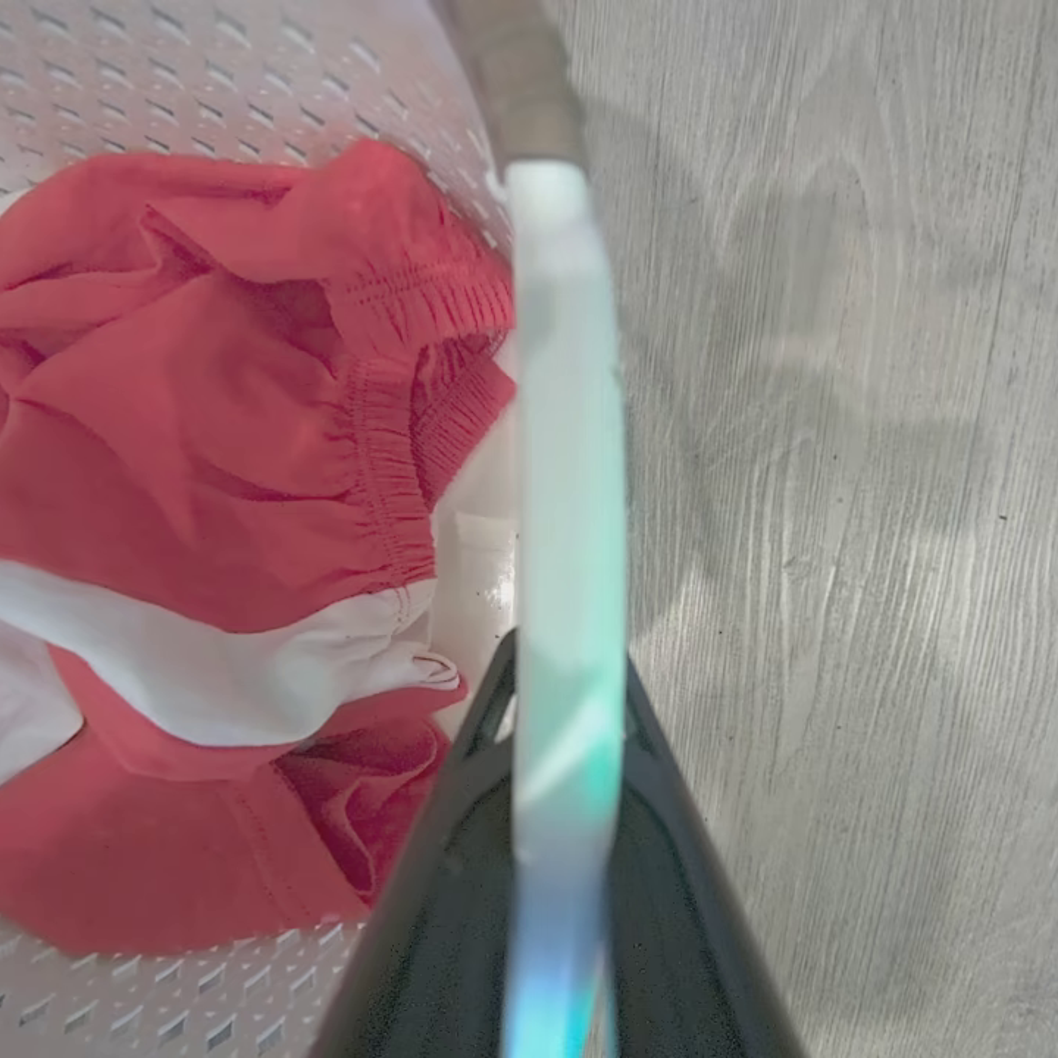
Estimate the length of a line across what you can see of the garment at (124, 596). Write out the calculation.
Physical size ≈ 19.5 cm
Edges: (69, 946), (193, 159)
Apparent size = √((193 - 69)² + (946 - 159)²) = 797 px
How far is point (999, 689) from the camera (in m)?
0.319
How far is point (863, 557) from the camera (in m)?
0.317
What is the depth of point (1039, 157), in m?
0.284
